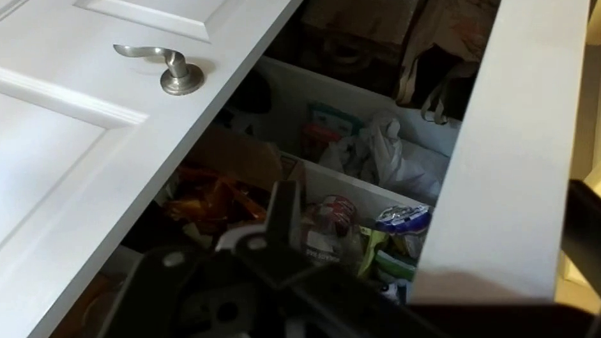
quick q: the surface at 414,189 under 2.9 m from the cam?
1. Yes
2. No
1
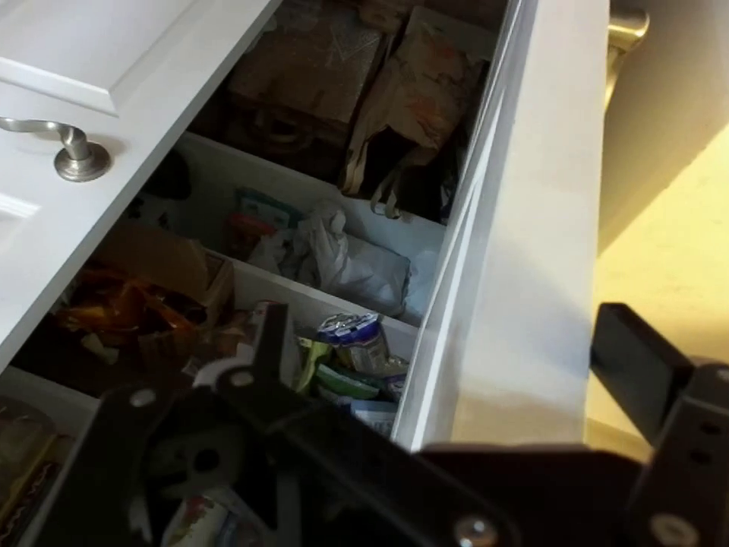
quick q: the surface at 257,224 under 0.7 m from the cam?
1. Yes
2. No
2
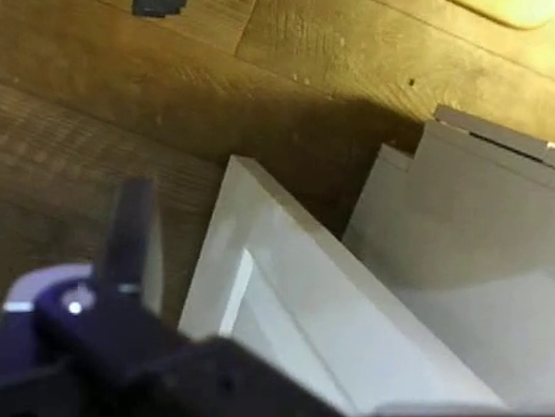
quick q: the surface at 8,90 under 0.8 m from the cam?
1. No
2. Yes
1
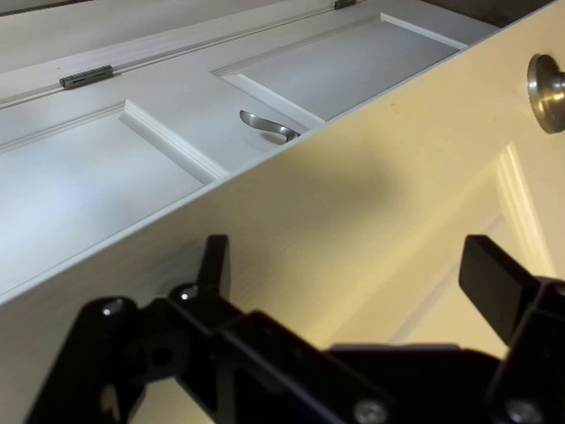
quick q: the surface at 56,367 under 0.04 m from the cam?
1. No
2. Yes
1
